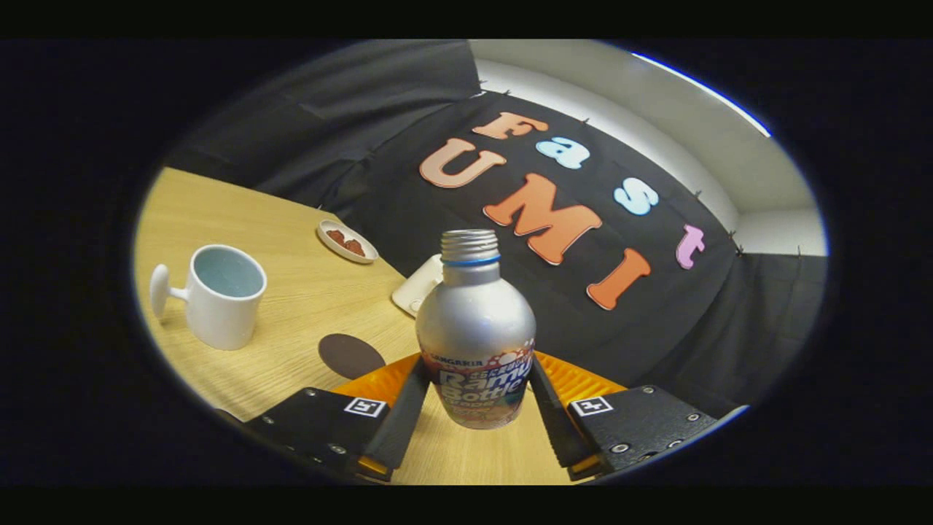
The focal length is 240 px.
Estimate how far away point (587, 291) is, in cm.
84.3
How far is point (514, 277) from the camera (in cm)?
87.8
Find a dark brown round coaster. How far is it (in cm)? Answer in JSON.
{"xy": [351, 358], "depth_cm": 26.2}
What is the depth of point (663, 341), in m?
0.78
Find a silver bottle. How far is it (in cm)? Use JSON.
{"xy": [474, 321], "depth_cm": 10.7}
